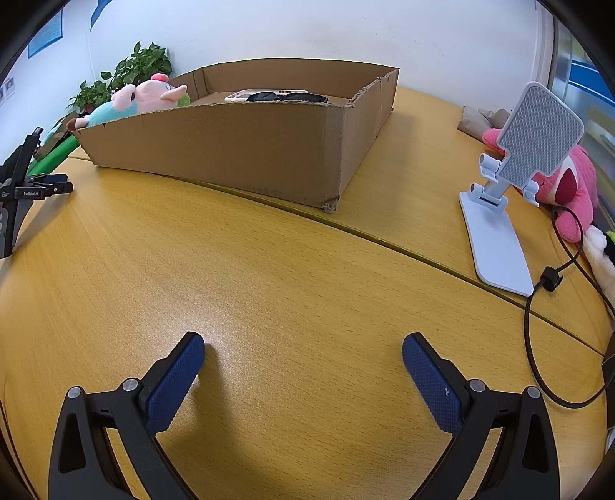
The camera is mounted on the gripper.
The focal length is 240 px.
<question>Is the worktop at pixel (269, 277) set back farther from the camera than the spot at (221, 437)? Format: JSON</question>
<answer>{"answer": true}</answer>
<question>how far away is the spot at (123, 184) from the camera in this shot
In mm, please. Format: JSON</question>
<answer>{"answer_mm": 215}</answer>
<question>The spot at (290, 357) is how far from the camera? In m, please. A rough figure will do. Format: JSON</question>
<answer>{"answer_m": 0.11}</answer>
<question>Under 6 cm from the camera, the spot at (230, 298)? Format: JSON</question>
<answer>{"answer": false}</answer>
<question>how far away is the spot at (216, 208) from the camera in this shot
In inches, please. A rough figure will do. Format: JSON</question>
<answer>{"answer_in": 7}</answer>
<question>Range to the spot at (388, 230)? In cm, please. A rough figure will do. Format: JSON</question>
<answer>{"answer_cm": 16}</answer>
